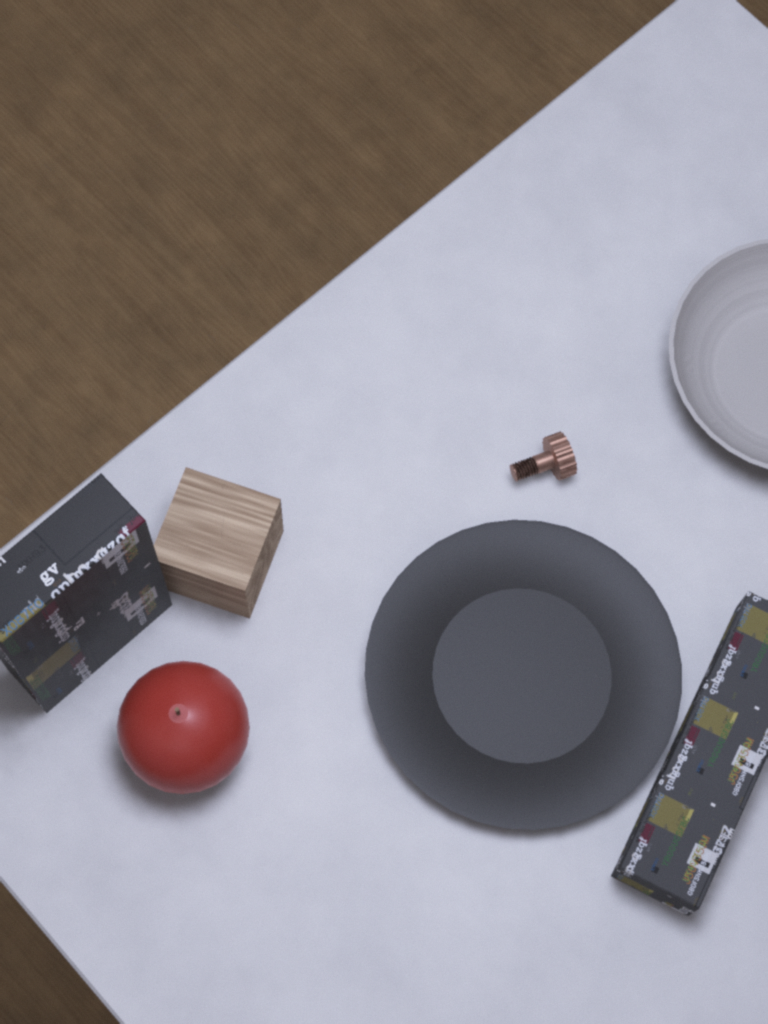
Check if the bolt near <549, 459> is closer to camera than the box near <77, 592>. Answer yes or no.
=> no
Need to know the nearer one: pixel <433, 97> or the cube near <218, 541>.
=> the cube near <218, 541>
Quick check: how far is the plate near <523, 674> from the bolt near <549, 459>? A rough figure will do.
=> 135 millimeters
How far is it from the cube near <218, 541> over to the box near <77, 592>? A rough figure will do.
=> 121 millimeters
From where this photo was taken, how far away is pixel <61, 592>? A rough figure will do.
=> 943 millimeters
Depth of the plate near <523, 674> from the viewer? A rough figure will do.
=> 1096 millimeters
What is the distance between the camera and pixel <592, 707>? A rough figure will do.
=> 1091 millimeters
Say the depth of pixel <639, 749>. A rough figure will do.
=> 1074 millimeters
